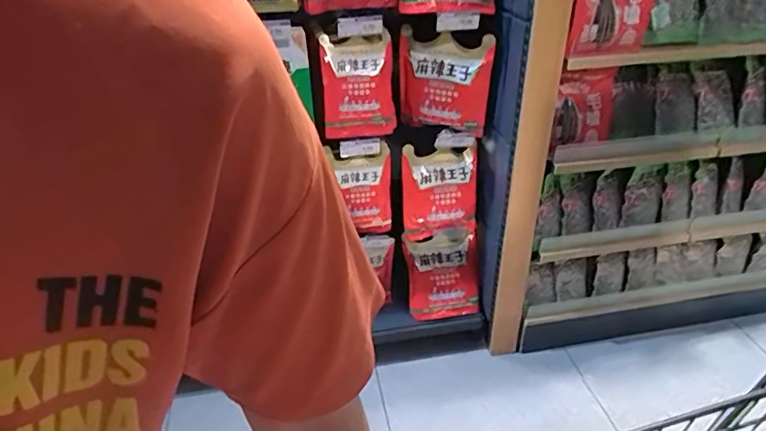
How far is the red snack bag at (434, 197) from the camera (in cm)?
154.0
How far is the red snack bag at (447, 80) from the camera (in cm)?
137.6
